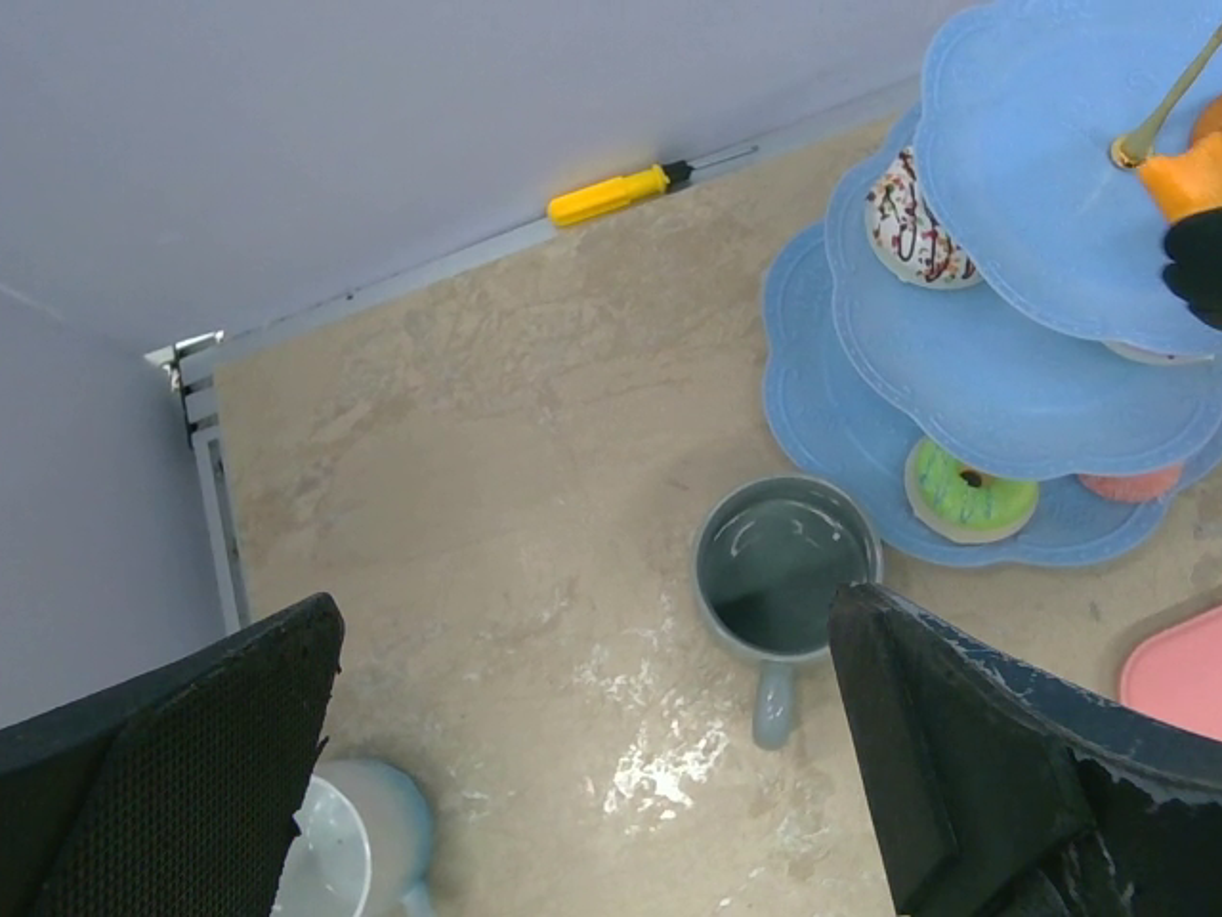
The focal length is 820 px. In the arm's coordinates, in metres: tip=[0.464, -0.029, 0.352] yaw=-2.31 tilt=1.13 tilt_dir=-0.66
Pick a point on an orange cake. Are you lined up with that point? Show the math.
Orange cake: pixel (1201, 180)
Where the gripper would land if lowered vertically: (722, 680)
Error right in the image ≈ 0.142 m
Error up in the image ≈ 0.107 m
Image right, in the arm's axes = (cos(yaw), sin(yaw)) = (cos(-2.31), sin(-2.31)) = (-0.674, -0.739)
Image up, in the arm's axes = (-sin(yaw), cos(yaw)) = (0.739, -0.674)
Move = error right · image right + error up · image up = 0.142 · (-0.674, -0.739) + 0.107 · (0.739, -0.674) = (-0.017, -0.177) m
New position = tip + move = (0.464, -0.029) + (-0.017, -0.177) = (0.447, -0.206) m
Length of the move = √((-0.017)² + (-0.177)²) = 0.178 m
Lined up (within 0.02 m)? 0.178 ≥ 0.02, so no
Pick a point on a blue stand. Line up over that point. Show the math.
Blue stand: pixel (1001, 363)
Where the gripper would land if lowered vertically: (722, 680)
Error right in the image ≈ 0.138 m
Error up in the image ≈ 0.134 m
Image right, in the arm's axes = (cos(yaw), sin(yaw)) = (cos(-2.31), sin(-2.31)) = (-0.674, -0.739)
Image up, in the arm's axes = (-sin(yaw), cos(yaw)) = (0.739, -0.674)
Move = error right · image right + error up · image up = 0.138 · (-0.674, -0.739) + 0.134 · (0.739, -0.674) = (0.006, -0.192) m
New position = tip + move = (0.464, -0.029) + (0.006, -0.192) = (0.470, -0.221) m
Length of the move = √(0.006² + (-0.192)²) = 0.192 m
Lined up already (within 0.02 m)? 0.192 ≥ 0.02, so no
